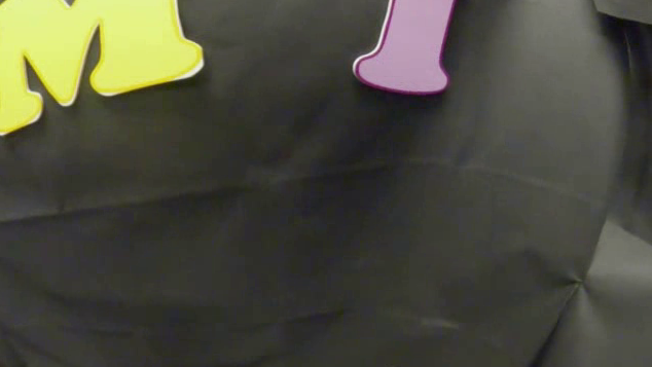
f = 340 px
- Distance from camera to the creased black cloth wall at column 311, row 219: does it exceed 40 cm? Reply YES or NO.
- YES.
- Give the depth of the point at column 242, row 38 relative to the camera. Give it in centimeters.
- 34.8 cm.
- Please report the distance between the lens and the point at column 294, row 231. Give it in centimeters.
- 48.2 cm.
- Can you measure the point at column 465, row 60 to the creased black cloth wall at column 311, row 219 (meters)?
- 0.331 m.
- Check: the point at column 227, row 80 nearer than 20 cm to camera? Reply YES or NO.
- NO.
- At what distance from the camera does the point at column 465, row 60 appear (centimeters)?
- 38.3 cm.
